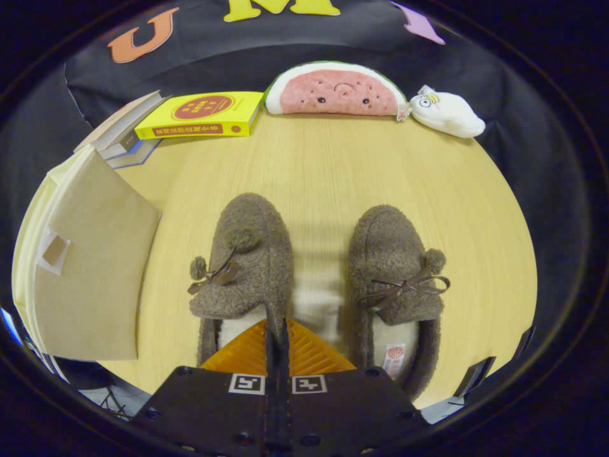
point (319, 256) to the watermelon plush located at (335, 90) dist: 0.363 meters.
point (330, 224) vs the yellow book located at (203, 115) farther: The yellow book located at (203, 115).
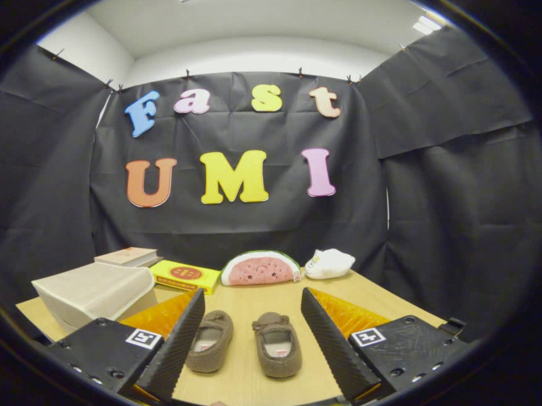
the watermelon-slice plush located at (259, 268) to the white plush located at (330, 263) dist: 0.264 meters.
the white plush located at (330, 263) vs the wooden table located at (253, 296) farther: The white plush.
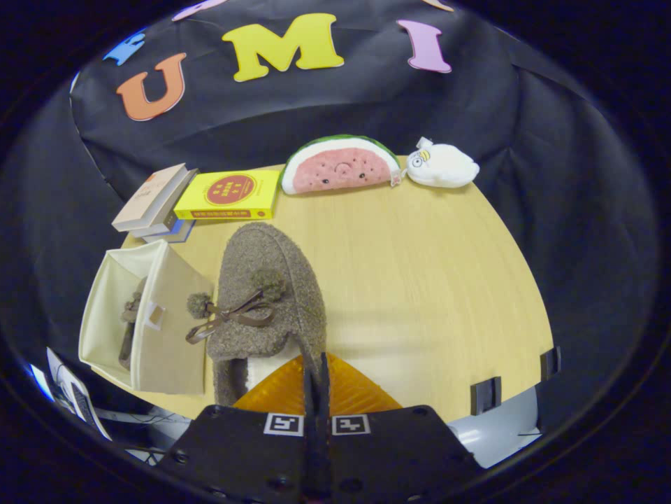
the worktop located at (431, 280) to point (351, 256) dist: 0.165 meters.
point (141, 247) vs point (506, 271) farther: Point (506, 271).
